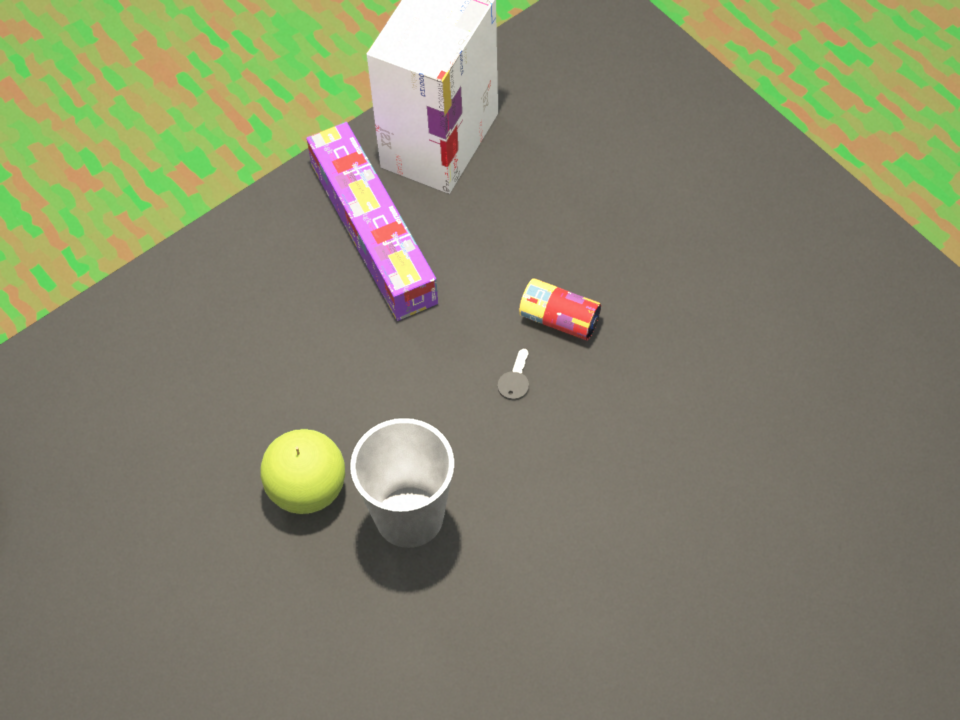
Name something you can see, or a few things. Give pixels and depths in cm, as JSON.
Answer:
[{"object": "cup", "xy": [404, 479], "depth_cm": 133.2}]

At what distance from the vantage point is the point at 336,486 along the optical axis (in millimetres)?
1306

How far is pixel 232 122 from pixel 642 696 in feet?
4.85

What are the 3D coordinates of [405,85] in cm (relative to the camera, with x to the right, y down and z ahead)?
(-6.1, -22.6, 138.5)

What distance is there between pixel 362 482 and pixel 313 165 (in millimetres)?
354

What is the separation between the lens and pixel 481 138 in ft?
4.97

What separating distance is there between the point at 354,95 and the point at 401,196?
1.08 m

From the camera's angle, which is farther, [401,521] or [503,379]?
[503,379]

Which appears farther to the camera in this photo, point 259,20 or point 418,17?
point 259,20

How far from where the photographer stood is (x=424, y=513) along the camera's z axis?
4.108 ft

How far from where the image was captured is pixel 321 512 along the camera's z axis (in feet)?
4.38

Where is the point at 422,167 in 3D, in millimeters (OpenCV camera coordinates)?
(-50, -169, 1474)

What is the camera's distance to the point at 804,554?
1309 mm

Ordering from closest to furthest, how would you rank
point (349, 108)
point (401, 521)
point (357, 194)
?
point (401, 521), point (357, 194), point (349, 108)

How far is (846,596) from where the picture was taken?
129.1 cm

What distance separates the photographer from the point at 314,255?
4.792 feet

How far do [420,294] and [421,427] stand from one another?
172mm

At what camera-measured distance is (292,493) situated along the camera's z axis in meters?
1.29
